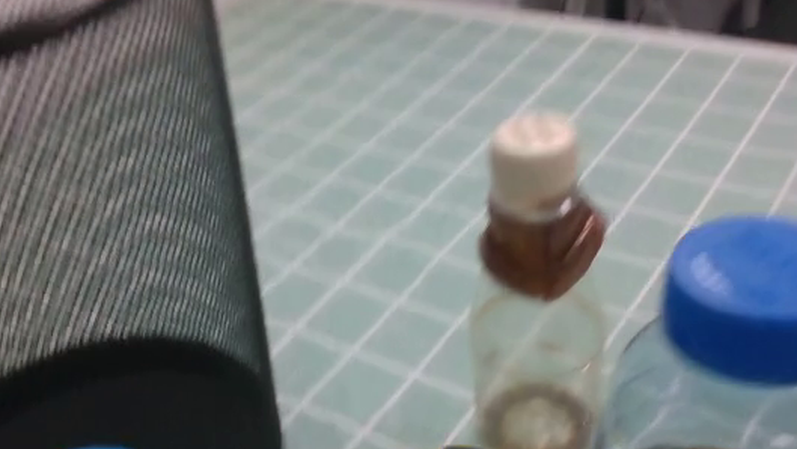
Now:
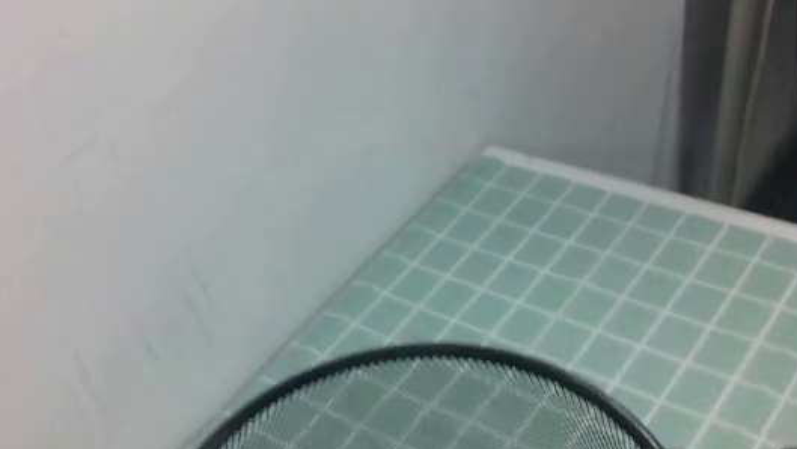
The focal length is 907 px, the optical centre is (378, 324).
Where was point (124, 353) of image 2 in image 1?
out of view
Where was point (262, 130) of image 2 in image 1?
out of view
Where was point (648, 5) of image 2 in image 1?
out of view
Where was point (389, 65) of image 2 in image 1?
out of view
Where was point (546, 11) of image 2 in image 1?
out of view
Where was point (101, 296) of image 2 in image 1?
out of view
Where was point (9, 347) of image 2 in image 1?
out of view
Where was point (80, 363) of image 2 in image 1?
out of view
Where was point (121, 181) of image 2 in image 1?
out of view
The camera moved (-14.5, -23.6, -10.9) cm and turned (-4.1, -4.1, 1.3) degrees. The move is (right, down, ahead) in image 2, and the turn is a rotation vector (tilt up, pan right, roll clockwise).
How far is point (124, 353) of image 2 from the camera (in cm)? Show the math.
Same point in image 1: out of view, so can't triangulate
Estimated depth ≈ 66.1 cm
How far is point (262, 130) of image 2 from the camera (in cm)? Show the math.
Same point in image 1: out of view, so can't triangulate
Estimated depth ≈ 69.2 cm
